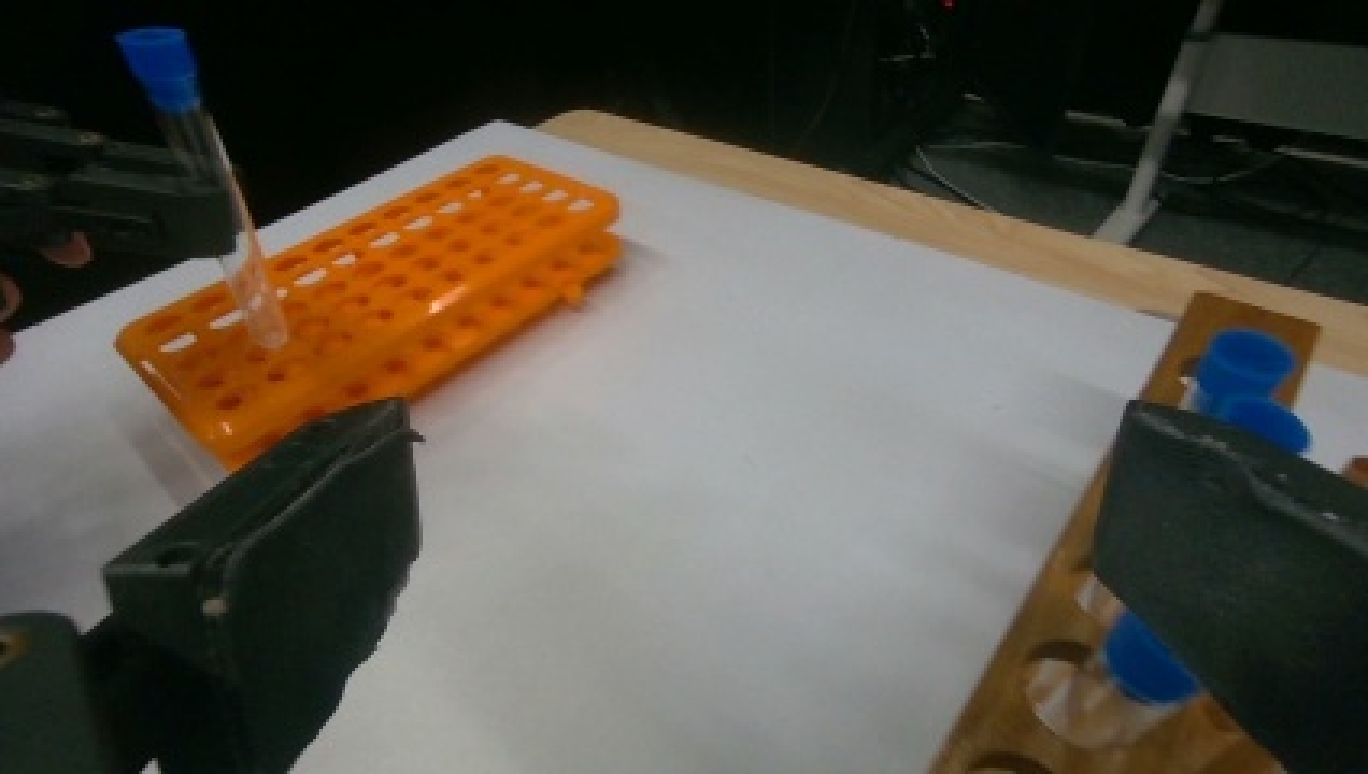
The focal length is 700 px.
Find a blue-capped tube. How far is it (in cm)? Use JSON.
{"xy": [153, 46], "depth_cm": 19.5}
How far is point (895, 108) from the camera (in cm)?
177.6
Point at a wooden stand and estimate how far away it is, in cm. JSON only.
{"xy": [998, 740], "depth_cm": 13.8}
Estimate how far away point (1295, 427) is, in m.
0.142
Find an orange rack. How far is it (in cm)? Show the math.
Position in the image: (414, 282)
Edges: (170, 408), (613, 199)
Apparent size = √((613 − 170)² + (408 − 199)²) = 490 px
Physical size ≈ 23.9 cm
Depth = focal length × physical size / apparent size = 700 × 23.9 / 490 = 34.1 cm
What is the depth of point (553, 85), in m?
1.429
